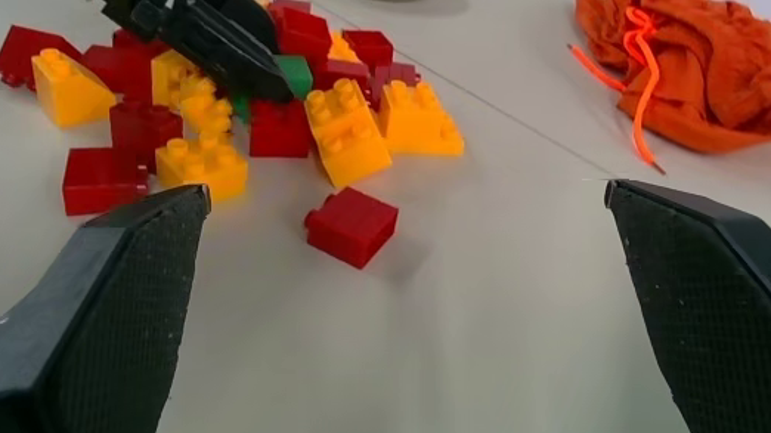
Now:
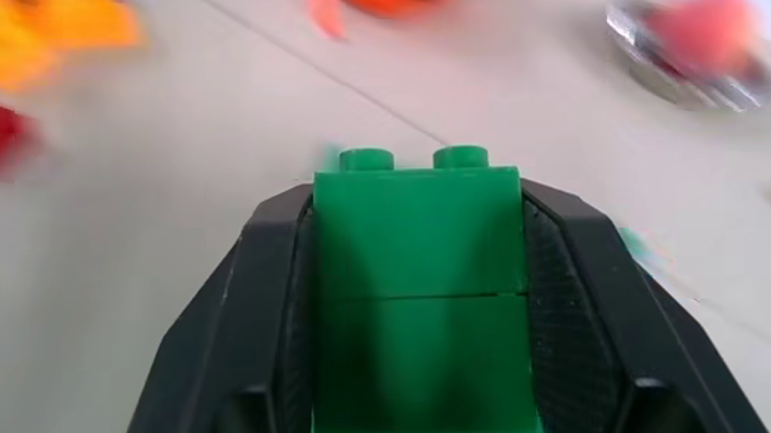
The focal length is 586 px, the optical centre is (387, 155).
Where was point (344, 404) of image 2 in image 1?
moved
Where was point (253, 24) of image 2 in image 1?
[566, 147]
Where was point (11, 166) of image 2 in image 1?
[364, 264]
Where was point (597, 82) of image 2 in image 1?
out of view
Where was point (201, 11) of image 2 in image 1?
[512, 130]
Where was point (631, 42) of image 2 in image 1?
out of view
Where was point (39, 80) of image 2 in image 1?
[376, 180]
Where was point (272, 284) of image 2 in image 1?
on the gripper
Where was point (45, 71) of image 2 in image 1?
[380, 172]
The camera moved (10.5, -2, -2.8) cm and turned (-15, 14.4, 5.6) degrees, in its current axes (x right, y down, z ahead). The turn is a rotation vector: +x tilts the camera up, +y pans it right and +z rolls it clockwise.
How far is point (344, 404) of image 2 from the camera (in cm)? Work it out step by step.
Same point in image 1: it moved, so can't triangulate
Estimated depth ≈ 8.2 cm
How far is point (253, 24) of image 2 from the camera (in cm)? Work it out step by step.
Same point in image 1: (566, 147)
Lens distortion: small
With the camera's turn undone = (566, 147) rotated by (15, -14.4, -5.6) degrees = (408, -18)
Shift in x = 408 - 253 = 155 px
Pixels from centre = 408 - 387 = 21 px
Depth = (focal length × move right - pixels from centre × move ahead) / shift = (586 × 10.5 - 21 × (-2.8)) / 155 = (6153 - (-58.8)) / 155 = 6211.8 / 155 = 40.1 cm
